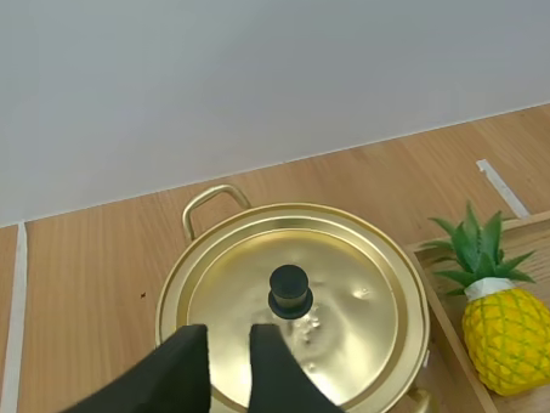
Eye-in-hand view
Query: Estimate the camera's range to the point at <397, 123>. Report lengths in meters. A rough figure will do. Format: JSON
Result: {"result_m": 0.49}
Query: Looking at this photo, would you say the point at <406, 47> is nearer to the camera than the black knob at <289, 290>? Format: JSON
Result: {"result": false}
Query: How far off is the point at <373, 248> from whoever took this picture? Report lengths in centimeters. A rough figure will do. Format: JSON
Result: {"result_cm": 32}
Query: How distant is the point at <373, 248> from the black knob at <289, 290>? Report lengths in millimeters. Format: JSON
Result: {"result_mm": 79}
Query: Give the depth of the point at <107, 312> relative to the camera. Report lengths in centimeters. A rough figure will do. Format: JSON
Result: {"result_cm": 38}
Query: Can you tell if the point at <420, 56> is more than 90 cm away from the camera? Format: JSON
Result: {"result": false}
